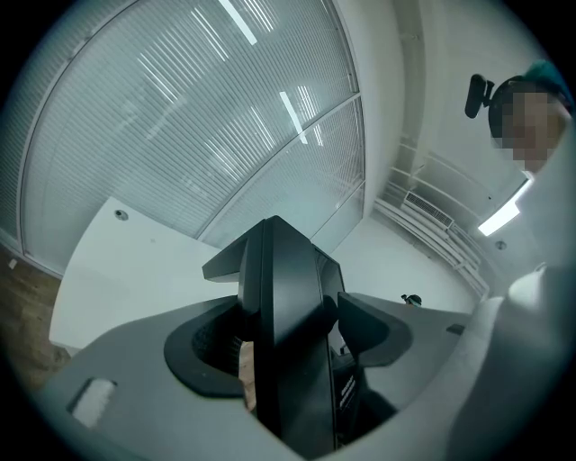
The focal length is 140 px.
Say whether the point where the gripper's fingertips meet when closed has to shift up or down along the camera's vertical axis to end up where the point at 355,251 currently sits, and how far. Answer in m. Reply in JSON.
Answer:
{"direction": "down", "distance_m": 0.372}

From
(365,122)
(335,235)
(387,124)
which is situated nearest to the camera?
(365,122)

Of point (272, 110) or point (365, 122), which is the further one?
point (365, 122)

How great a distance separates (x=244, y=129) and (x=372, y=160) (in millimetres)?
1618

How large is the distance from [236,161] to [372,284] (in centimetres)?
275.4

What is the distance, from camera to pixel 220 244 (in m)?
0.919

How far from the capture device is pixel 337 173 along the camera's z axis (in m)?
1.270

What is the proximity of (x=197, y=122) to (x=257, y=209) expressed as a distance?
0.637 meters

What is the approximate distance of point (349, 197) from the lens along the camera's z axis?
1.718 m

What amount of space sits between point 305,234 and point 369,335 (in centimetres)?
149.4

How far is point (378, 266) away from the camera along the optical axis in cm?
228.4

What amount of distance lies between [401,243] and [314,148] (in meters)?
2.715

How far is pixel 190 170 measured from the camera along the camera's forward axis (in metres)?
0.550

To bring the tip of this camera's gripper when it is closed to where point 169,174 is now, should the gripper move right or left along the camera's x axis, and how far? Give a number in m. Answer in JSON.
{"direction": "left", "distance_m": 0.570}

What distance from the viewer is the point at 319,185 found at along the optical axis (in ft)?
3.942

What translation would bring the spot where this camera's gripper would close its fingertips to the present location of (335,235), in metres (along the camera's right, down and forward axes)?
(0.750, 0.035, 2.038)

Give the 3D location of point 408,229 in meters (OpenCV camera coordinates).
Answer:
(2.264, -0.017, 2.093)

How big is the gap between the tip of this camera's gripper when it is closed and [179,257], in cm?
66.4

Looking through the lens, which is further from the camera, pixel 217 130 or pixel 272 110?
pixel 272 110

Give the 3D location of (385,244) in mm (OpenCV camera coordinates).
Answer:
(1966, 294, 2414)

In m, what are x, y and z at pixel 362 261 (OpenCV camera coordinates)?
(1.413, 0.609, 2.396)

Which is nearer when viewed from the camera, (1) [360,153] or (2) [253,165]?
(2) [253,165]

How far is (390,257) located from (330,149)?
2.416m

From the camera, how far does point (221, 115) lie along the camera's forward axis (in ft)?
1.584

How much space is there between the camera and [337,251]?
8.409ft

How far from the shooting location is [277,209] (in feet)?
3.514

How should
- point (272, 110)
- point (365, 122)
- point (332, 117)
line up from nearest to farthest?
1. point (272, 110)
2. point (332, 117)
3. point (365, 122)
